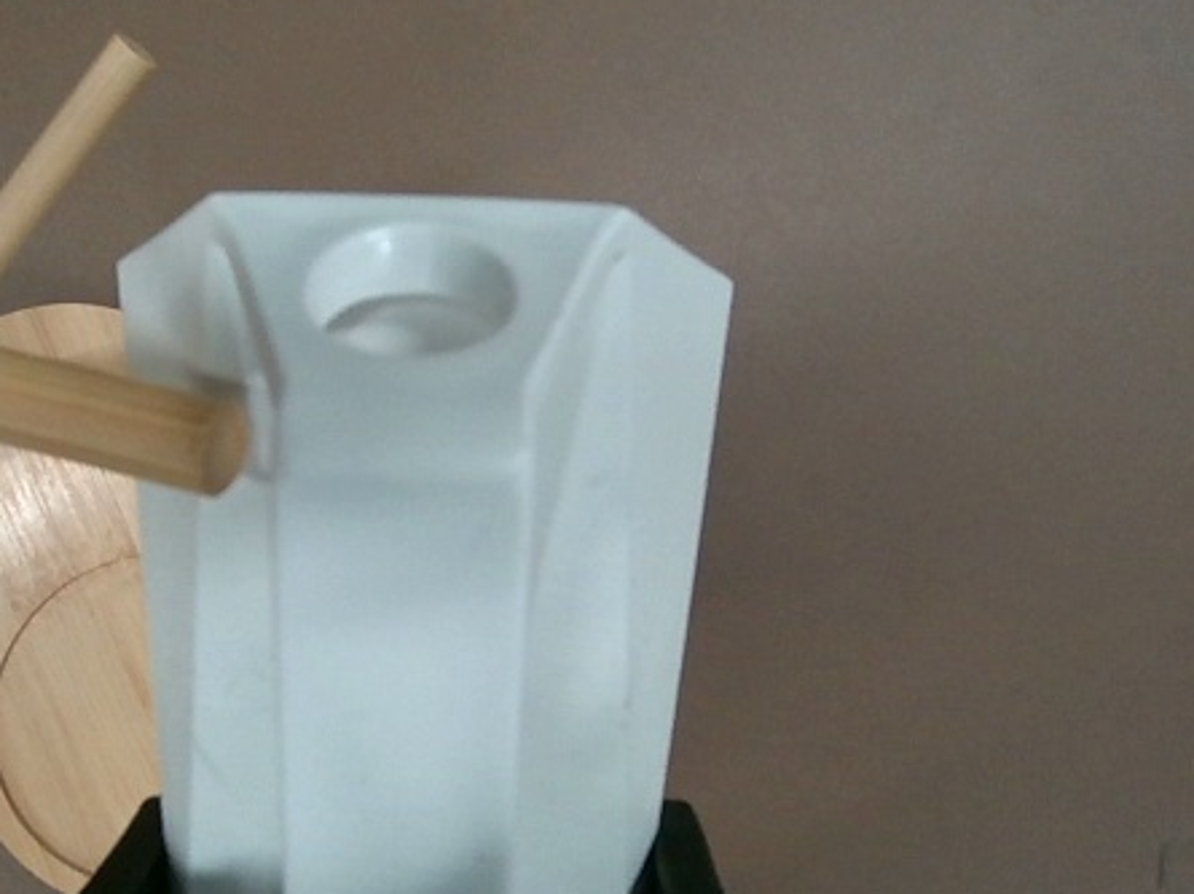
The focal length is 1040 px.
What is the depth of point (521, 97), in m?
0.397
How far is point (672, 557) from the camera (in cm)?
11.9
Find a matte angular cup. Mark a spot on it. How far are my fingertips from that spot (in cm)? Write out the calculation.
Where the fingertips would meet: pixel (415, 885), depth ~ 16.4 cm
Matte angular cup: pixel (433, 669), depth ~ 10.5 cm
Forward = object depth - fingertip depth = 10.5 - 16.4 = -5.9 cm
Right of the fingertips ~ 0.6 cm
Down from the fingertips ~ -4.4 cm
Straight-line distance = sqrt(forward**2 + right**2 + down**2) = sqrt((-5.9)**2 + 0.6**2 + (-4.4)**2) = 7.4 cm
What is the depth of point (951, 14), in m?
0.428
